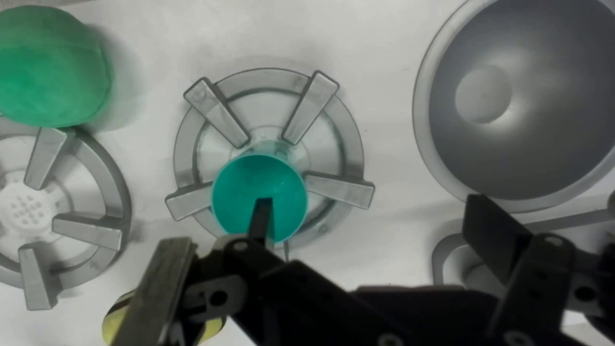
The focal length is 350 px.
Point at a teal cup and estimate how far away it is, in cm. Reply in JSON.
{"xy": [259, 176], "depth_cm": 21.6}
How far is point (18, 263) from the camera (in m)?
0.266
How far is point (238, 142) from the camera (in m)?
0.233
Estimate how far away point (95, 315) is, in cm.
28.5
